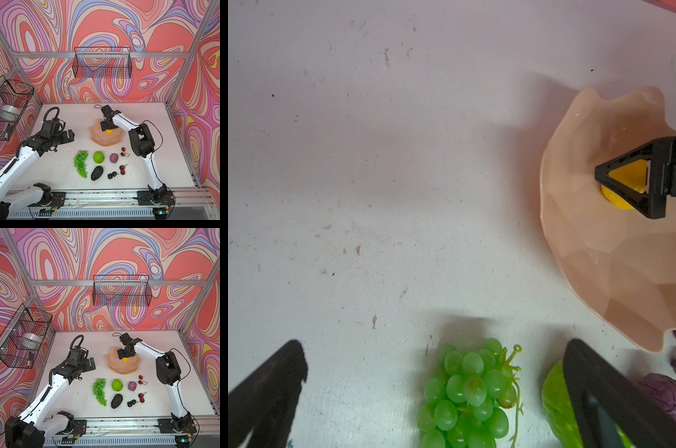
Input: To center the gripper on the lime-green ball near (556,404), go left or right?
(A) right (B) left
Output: A
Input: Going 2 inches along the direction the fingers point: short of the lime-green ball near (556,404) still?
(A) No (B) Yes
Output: B
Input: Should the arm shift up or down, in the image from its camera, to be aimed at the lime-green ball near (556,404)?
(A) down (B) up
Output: A
